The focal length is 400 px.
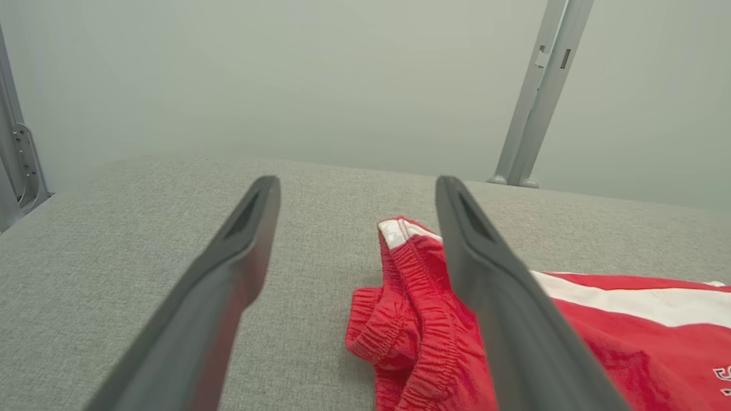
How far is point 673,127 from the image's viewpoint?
2.504 ft

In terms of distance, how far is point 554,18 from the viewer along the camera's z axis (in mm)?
658

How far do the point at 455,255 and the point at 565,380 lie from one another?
3.4 cm

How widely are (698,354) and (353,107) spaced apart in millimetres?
594

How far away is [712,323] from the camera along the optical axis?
293mm

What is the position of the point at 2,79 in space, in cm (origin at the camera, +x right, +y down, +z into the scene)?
(-68.1, -23.3, 65.1)

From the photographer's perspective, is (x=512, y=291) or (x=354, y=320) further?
(x=354, y=320)

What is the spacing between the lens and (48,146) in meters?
0.761

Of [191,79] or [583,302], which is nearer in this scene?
[583,302]

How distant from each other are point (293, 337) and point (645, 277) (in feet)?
1.011

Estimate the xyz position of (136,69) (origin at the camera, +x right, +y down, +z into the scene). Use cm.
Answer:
(-42.8, -25.4, 68.1)

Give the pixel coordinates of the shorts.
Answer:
(628,339)

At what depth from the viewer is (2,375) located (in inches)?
8.39

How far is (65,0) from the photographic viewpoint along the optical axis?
24.00 inches

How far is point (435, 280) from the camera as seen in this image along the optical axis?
252 mm

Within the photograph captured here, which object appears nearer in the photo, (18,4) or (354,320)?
(354,320)

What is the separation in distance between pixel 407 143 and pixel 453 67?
165mm

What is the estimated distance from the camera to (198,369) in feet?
0.206
